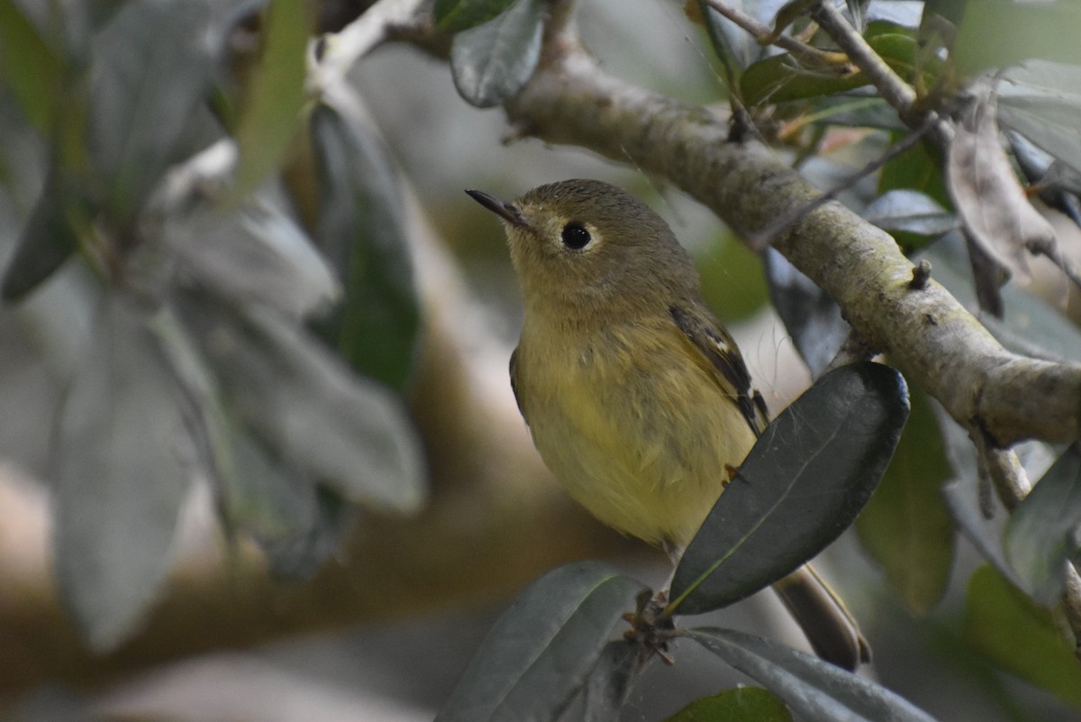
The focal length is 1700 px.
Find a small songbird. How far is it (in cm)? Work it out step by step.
Location: (639, 379)
Edge pixels: (531, 193), (850, 668)
Size in the image = √((850 - 531)² + (668 - 193)²) = 572 px
True size ≈ 10.4 cm
Distance = focal length × true size / size in the image = 1700 × 10.4 / 572 = 30.9 cm
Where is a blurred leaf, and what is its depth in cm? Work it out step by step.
Location: (119, 475)
Edge pixels: (106, 650), (129, 299)
Size in the image = √((129 - 106)² + (650 - 299)²) = 352 px
True size ≈ 5.9 cm
Distance = focal length × true size / size in the image = 1700 × 5.9 / 352 = 28.5 cm
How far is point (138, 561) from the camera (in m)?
0.282
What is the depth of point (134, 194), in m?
0.297
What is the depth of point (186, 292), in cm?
32.3
